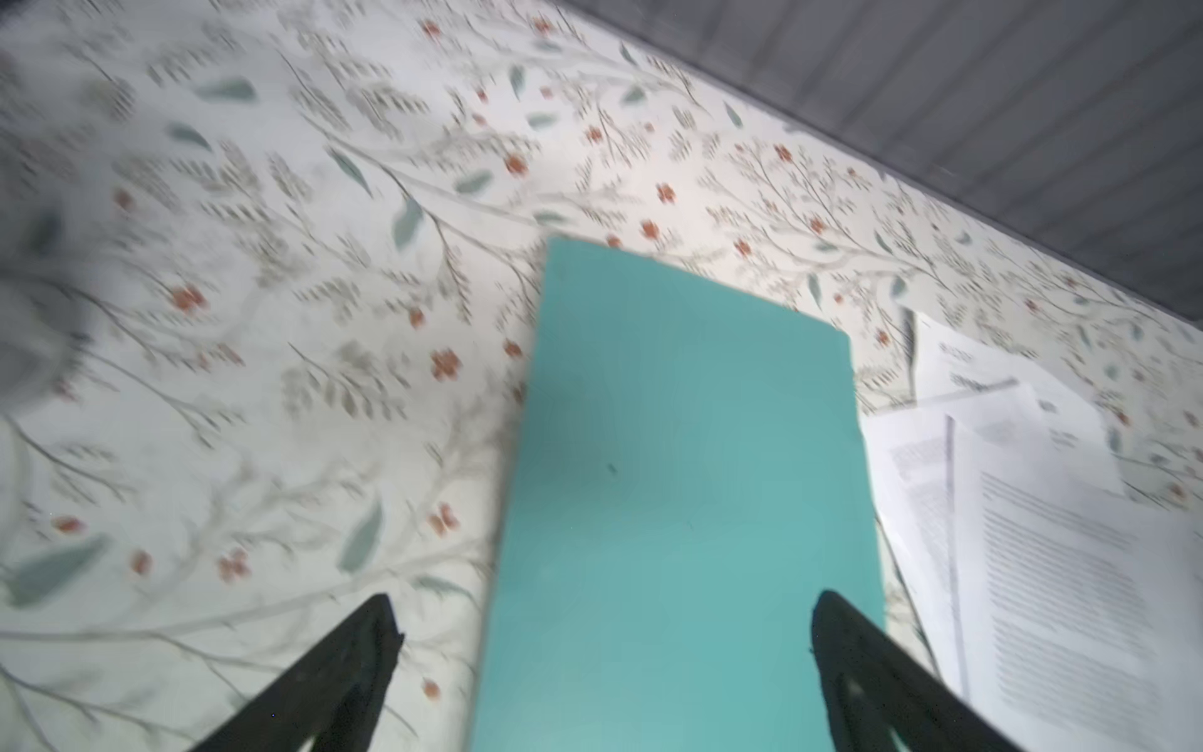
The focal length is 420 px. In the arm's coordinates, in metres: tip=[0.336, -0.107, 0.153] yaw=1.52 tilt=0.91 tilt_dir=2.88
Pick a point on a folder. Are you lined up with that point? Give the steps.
Folder: pixel (683, 487)
Going straight down, the gripper lands at: (529, 598)
Error right in the image ≈ 0.090 m
Error up in the image ≈ 0.055 m
Image right, in the arm's axes = (cos(yaw), sin(yaw)) = (cos(1.52), sin(1.52)) = (0.051, 0.999)
Image up, in the arm's axes = (-sin(yaw), cos(yaw)) = (-0.999, 0.051)
Move = error right × image right + error up × image up = 0.090 × (0.051, 0.999) + 0.055 × (-0.999, 0.051) = (-0.050, 0.093) m
Target = tip + move = (0.336, -0.107) + (-0.050, 0.093) = (0.286, -0.014) m
Distance to move = √((-0.050)² + 0.093²) = 0.106 m
Lined up (within 0.02 m)? 0.106 ≥ 0.02, so no
